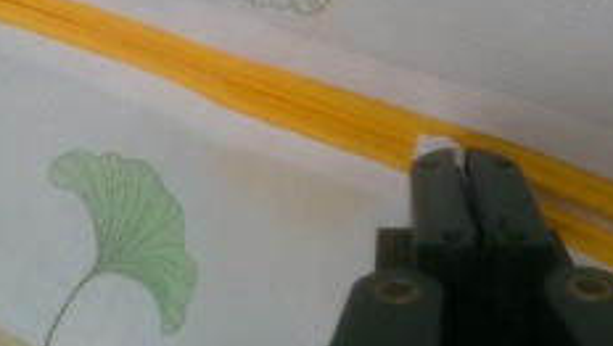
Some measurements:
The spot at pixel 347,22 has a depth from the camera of 13.1 centimetres.
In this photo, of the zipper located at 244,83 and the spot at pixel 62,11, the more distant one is the spot at pixel 62,11.
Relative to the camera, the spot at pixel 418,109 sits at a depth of 11.7 centimetres.
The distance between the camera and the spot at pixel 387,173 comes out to 12.4 centimetres.
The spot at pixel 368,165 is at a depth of 12.7 centimetres.
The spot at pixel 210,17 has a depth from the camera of 15.1 centimetres.
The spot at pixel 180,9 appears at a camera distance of 15.6 centimetres.
